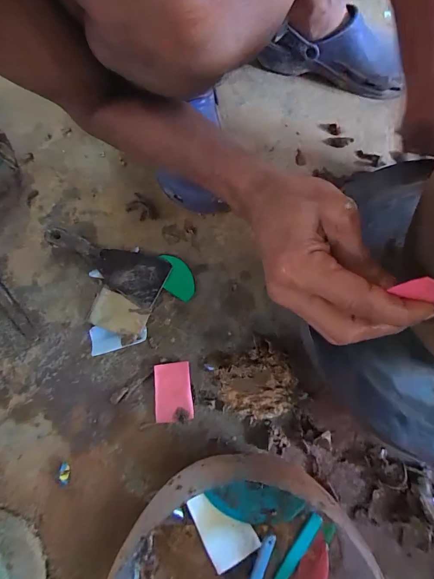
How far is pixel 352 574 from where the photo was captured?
1.198ft

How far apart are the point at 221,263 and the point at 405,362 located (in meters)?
0.260

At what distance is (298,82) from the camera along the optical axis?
0.529 metres

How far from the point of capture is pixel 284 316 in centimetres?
45.4

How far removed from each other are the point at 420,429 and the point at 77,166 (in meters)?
0.576

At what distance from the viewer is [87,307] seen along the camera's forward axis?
466 millimetres

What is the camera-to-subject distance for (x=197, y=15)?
12.5 centimetres

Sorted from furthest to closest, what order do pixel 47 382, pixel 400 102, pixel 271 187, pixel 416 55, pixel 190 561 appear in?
1. pixel 400 102
2. pixel 47 382
3. pixel 190 561
4. pixel 416 55
5. pixel 271 187

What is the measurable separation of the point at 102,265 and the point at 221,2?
398 millimetres

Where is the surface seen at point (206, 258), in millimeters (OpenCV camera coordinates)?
(-15, -46, 479)

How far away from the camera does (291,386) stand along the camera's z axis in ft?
1.384

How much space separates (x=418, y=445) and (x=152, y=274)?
365 millimetres

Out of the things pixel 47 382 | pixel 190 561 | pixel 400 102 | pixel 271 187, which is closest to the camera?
pixel 271 187

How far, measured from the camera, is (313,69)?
51.2 centimetres

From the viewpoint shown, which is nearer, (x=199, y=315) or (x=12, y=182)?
(x=199, y=315)

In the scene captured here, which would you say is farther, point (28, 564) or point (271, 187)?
point (28, 564)

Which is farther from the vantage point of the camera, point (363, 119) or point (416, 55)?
point (363, 119)

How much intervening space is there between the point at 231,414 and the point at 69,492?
217 mm

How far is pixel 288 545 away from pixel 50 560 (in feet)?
0.900

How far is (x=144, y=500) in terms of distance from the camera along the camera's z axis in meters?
0.417

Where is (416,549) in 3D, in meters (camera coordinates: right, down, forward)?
(0.228, 0.295, 0.391)

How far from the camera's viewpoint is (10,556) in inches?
13.77

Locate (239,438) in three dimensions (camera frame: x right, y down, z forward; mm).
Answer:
(28, 185, 424)
